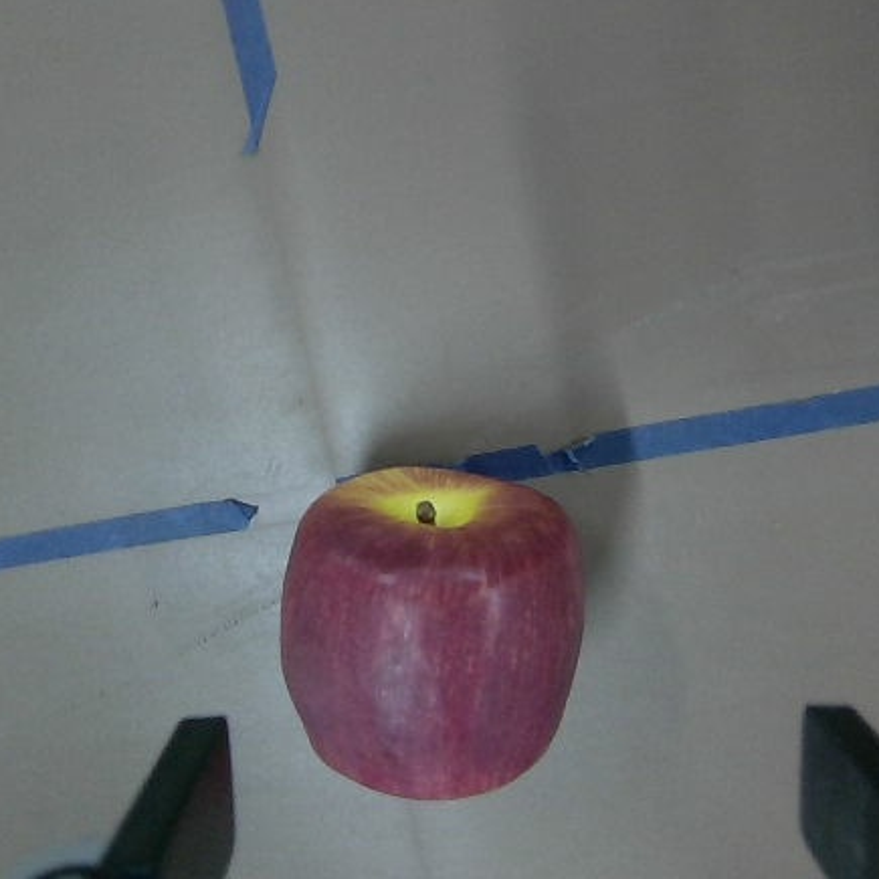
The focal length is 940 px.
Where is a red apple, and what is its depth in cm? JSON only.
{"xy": [433, 584], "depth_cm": 20.2}
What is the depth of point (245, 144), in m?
0.253
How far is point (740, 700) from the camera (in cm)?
27.1
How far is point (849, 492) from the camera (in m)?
0.254
